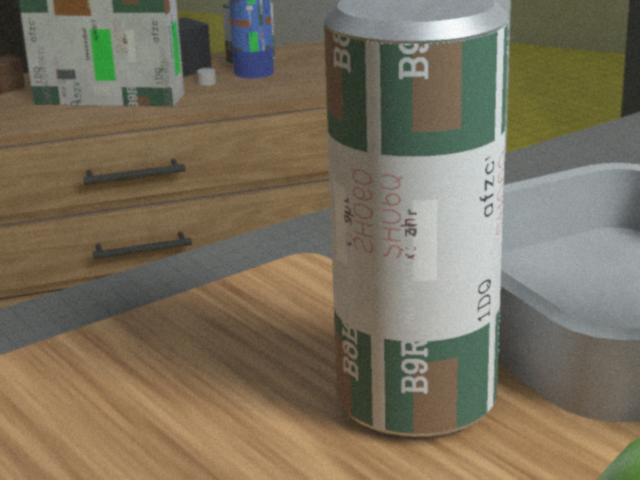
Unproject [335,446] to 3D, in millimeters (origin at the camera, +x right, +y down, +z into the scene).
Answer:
(5, 65, 370)

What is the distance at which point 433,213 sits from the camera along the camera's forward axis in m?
0.336

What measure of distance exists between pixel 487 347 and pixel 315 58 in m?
1.481

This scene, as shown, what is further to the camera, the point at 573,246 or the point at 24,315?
the point at 573,246

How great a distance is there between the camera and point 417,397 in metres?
0.361

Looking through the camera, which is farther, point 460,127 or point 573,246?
point 573,246

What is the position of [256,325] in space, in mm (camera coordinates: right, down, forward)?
(-24, 32, 445)

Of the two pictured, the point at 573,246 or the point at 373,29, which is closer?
the point at 373,29

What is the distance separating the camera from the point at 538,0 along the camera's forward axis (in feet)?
12.663

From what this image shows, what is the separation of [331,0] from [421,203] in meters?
1.703

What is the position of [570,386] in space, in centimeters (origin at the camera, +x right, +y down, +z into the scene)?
(8.1, 4.7, 37.9)

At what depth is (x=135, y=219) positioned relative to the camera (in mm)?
1609

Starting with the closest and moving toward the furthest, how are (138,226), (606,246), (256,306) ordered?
(256,306)
(606,246)
(138,226)

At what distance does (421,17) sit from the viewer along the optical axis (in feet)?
1.055

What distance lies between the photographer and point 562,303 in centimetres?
44.6

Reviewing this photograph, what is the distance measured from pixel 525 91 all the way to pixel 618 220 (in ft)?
9.915

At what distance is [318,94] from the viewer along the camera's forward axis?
1.640 m

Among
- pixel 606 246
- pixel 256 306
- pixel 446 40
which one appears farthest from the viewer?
pixel 606 246

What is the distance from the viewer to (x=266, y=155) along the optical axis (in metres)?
1.627

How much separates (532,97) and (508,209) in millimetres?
2999

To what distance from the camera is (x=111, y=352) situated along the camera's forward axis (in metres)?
0.430

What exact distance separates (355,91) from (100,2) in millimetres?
1304

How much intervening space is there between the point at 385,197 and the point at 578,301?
0.465 ft
